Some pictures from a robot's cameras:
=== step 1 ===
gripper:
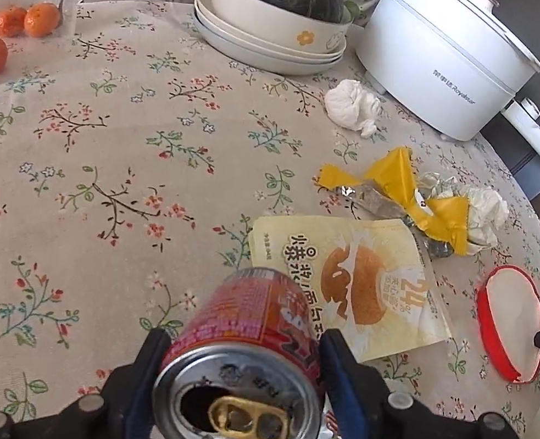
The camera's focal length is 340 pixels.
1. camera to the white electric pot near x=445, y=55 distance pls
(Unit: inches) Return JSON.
{"answer_in": 12}
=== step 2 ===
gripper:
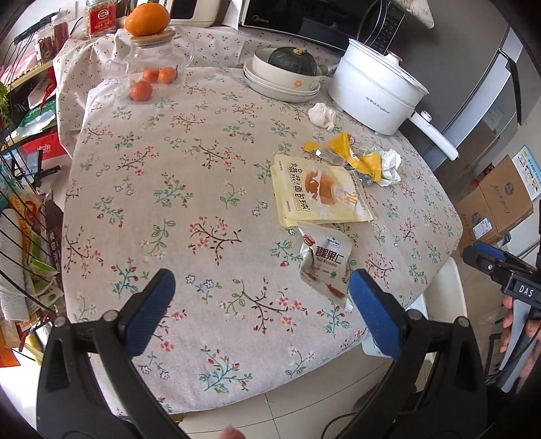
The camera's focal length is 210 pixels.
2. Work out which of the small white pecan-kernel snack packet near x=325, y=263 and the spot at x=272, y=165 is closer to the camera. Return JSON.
{"answer": "small white pecan-kernel snack packet near x=325, y=263"}
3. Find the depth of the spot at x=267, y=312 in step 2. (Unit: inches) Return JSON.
{"answer_in": 7}
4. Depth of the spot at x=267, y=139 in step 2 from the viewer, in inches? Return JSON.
{"answer_in": 12}
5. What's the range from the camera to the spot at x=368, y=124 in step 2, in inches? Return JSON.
{"answer_in": 16}
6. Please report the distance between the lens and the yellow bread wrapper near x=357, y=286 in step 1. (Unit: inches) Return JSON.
{"answer_in": 8}
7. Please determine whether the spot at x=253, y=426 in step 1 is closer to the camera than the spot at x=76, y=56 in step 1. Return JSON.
{"answer": true}
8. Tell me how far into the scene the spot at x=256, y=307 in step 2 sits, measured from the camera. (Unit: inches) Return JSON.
{"answer_in": 7}
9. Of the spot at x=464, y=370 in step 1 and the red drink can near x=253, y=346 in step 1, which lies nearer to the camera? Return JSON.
{"answer": "red drink can near x=253, y=346 in step 1"}
